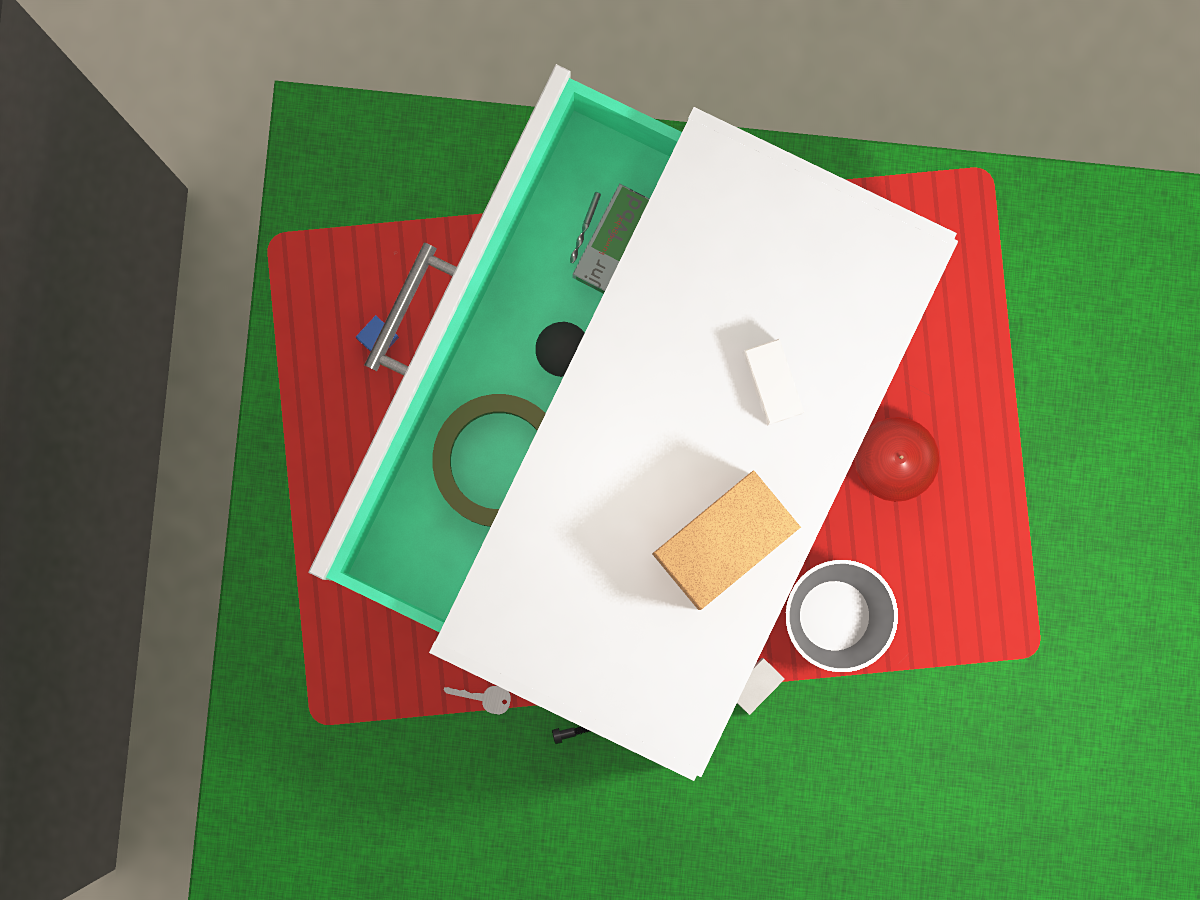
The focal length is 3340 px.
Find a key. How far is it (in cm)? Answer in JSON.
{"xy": [487, 698], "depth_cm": 274.6}
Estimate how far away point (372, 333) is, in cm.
273.8
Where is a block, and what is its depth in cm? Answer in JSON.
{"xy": [759, 686], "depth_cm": 272.6}
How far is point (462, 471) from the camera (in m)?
2.613
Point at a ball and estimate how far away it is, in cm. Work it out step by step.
Pixel: (558, 347)
Edges: (544, 369), (568, 322)
Size in pixels = sqrt((568 - 544)**2 + (369 - 322)**2) = 53 px
True size ~ 4.1 cm
Depth = focal length * true size / size in pixels = 3340 * 4.1 / 53 = 258.4 cm
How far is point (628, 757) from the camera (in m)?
2.748
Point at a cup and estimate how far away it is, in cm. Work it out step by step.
Pixel: (841, 616)
Edges: (842, 560), (842, 671)
Size in pixels = 671 - 560 = 111 px
True size ~ 8.9 cm
Depth = focal length * true size / size in pixels = 3340 * 8.9 / 111 = 267.8 cm
